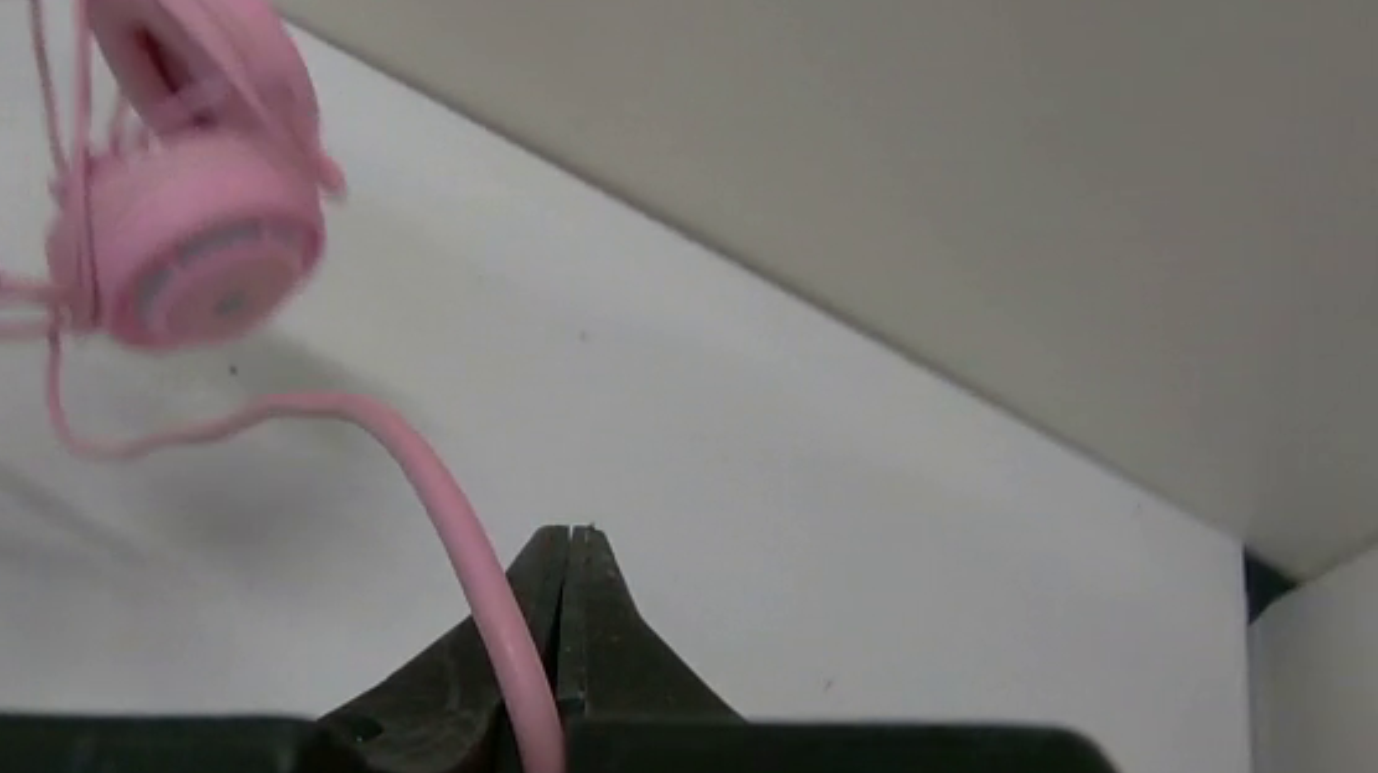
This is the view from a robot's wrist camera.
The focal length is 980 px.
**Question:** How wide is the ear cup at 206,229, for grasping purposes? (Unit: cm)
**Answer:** I'd put it at 10.8 cm.

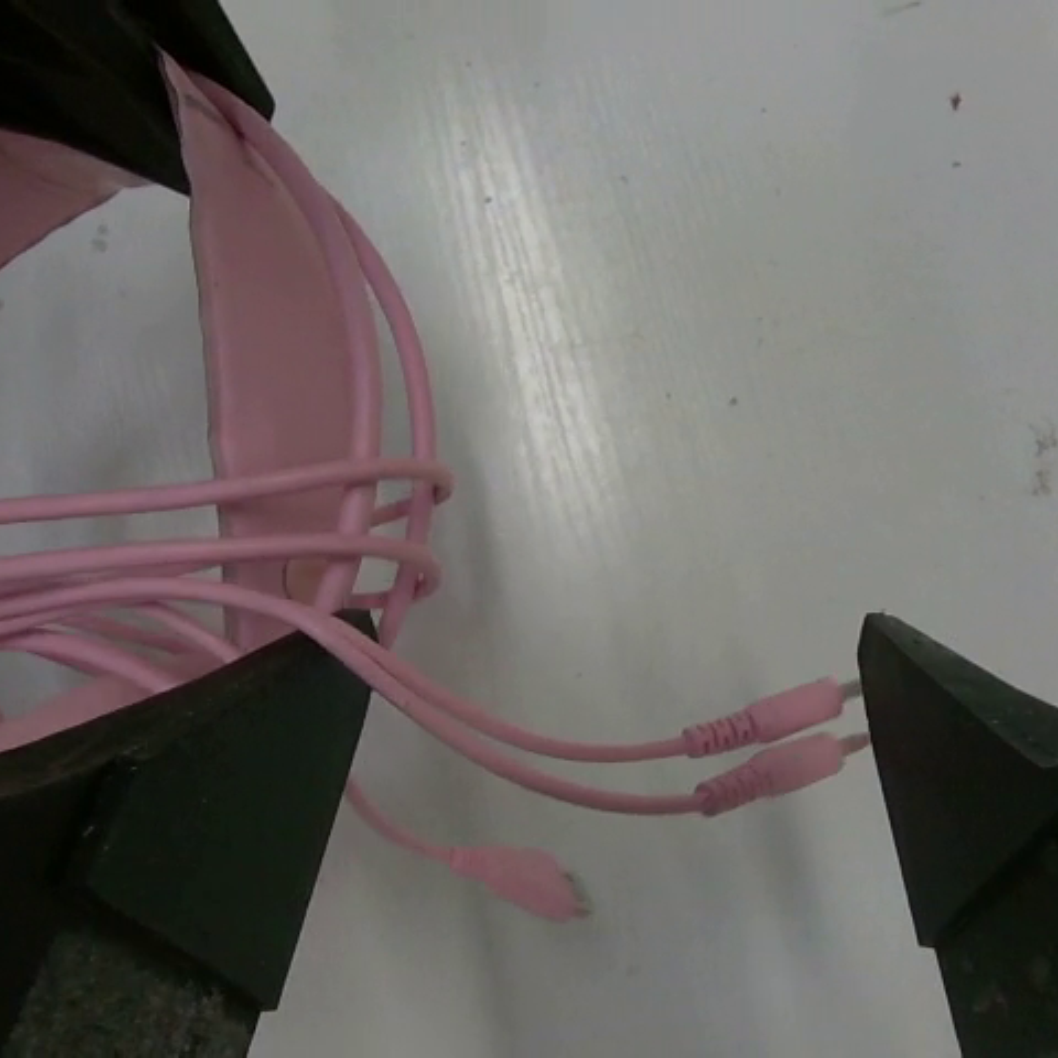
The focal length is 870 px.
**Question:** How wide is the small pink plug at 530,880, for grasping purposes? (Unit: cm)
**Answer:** I'd put it at 1.9 cm.

